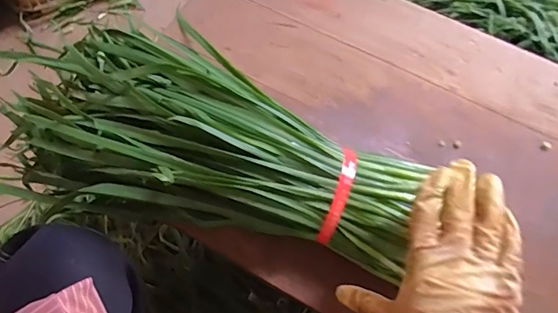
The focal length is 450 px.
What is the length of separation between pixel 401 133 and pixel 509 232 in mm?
198

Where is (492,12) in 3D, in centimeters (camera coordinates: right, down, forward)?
(35.3, -24.7, 87.2)

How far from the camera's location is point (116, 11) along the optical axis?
3.300 feet

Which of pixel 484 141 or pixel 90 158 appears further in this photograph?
pixel 484 141

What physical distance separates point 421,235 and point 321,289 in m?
0.145

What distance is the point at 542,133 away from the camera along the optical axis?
1.945 ft

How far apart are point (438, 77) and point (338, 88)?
12.3 cm

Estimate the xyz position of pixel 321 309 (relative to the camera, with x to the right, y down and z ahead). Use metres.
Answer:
(0.039, 0.157, 0.475)

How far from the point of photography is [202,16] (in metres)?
0.573

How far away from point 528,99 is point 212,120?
40.4 cm

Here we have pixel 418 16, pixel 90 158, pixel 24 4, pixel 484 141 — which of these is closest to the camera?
pixel 90 158

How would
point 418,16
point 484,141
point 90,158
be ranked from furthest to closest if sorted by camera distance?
point 418,16 → point 484,141 → point 90,158

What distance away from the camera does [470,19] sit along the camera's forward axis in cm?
87.9

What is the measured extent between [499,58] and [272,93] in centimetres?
28.4

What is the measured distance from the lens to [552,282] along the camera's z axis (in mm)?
526

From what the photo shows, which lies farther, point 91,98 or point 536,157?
point 536,157

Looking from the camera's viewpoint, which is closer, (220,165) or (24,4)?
(220,165)

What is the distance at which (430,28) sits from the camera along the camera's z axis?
62.9cm

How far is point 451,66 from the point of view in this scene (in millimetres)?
603

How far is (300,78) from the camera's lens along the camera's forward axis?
22.06 inches

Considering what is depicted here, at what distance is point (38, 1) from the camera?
0.943 meters

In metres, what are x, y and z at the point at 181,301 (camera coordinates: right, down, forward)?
(-0.133, 0.196, 0.584)

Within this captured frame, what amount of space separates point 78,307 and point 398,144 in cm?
39.7
